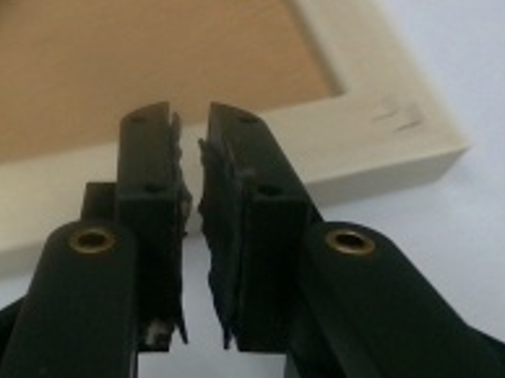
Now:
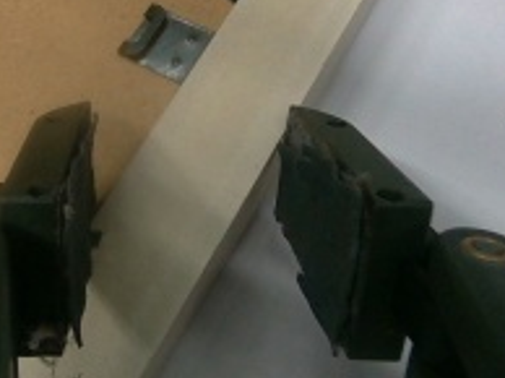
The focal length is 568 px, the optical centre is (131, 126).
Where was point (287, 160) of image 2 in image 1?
on the gripper
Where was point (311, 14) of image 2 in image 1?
hidden
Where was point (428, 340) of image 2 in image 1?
on the gripper
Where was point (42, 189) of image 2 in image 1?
on the gripper
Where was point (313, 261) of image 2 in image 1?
on the gripper
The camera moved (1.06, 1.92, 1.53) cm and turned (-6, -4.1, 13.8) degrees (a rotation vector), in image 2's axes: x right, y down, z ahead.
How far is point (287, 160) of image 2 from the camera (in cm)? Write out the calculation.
In image 1: it moves with the camera, so can't triangulate
Depth ≈ 9.3 cm
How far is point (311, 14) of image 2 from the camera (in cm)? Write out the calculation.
In image 1: hidden, so can't triangulate
Depth ≈ 11.2 cm
